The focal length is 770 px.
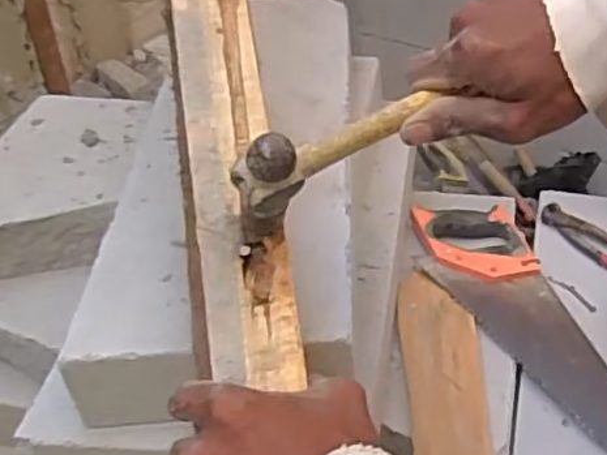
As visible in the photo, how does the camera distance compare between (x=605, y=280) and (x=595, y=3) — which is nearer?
(x=595, y=3)

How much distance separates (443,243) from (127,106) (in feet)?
1.348

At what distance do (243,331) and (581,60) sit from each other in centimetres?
25.3

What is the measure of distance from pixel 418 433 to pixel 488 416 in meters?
0.078

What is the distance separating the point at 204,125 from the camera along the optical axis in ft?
1.722

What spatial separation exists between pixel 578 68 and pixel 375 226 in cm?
45.3

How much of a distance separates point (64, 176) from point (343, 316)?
42.4cm

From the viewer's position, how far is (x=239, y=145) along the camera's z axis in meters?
0.524

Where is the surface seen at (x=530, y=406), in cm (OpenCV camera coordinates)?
(22.5, 17.8, 74.8)

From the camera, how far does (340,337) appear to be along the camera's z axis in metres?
0.538

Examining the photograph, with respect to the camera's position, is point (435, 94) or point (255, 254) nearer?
point (435, 94)

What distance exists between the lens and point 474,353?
0.782 m

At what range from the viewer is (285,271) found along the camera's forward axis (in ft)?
1.590

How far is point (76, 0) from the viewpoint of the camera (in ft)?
8.628

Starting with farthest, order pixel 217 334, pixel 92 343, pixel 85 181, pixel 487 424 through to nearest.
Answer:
pixel 85 181
pixel 487 424
pixel 92 343
pixel 217 334

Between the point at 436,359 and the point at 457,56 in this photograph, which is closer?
the point at 457,56

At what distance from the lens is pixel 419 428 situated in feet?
2.328

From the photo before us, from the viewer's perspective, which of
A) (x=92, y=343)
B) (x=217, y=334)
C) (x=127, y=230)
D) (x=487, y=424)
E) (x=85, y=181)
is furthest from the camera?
(x=85, y=181)

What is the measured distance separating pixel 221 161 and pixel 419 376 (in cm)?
34.7

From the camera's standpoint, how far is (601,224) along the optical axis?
950mm

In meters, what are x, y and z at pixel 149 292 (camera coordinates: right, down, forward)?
(-0.111, 0.047, 0.598)

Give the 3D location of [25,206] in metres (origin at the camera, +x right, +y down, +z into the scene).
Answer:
(-0.269, -0.022, 0.811)

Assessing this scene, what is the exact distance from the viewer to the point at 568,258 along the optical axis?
0.901 meters
